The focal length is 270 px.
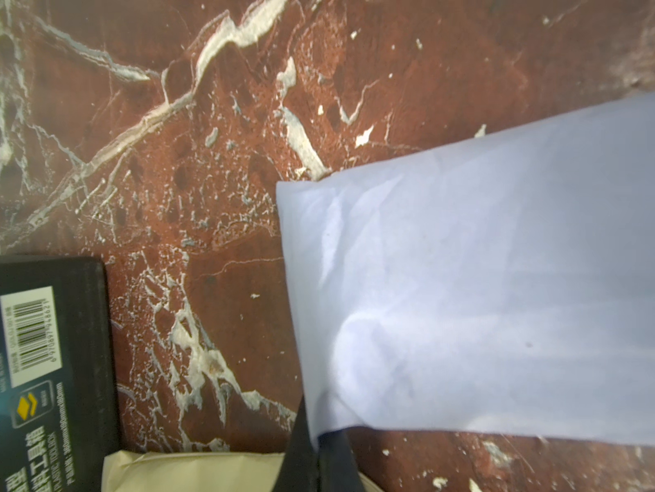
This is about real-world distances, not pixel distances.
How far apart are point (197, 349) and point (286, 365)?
55 mm

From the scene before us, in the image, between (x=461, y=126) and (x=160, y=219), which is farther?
(x=160, y=219)

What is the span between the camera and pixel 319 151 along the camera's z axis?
0.380 feet

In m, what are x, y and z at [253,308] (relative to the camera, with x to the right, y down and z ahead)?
(-0.036, 0.029, 0.134)

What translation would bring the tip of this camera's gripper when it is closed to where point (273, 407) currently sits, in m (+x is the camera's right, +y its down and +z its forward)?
(-0.023, 0.024, 0.039)

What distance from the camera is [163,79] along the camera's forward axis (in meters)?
0.141

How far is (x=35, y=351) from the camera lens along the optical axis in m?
0.132

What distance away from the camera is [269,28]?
0.119 m

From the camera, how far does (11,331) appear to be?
4.87 inches

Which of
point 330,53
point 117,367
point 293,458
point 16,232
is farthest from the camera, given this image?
point 16,232

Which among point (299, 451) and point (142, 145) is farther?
point (142, 145)

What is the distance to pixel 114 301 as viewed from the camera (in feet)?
0.554

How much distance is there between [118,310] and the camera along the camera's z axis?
0.168 meters

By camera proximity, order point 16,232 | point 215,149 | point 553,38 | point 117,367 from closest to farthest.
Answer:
1. point 553,38
2. point 215,149
3. point 117,367
4. point 16,232

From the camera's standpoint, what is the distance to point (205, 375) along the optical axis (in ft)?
0.484

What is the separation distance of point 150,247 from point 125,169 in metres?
0.046

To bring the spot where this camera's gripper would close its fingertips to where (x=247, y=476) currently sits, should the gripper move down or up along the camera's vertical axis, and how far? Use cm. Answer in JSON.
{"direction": "down", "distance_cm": 4.8}

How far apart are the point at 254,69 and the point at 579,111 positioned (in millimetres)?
121

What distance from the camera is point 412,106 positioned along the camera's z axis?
10.3 centimetres

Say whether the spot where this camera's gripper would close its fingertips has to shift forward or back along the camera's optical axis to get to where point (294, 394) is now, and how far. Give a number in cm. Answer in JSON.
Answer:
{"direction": "forward", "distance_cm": 3.4}

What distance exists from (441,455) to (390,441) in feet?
0.063

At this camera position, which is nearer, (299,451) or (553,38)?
(299,451)

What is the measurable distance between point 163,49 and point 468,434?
21.6 centimetres

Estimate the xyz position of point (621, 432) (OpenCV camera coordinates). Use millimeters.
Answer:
(92, 55, 90)

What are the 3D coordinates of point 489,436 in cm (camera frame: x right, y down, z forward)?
(5.9, 6.5, 10.4)

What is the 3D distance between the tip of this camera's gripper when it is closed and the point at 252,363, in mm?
53
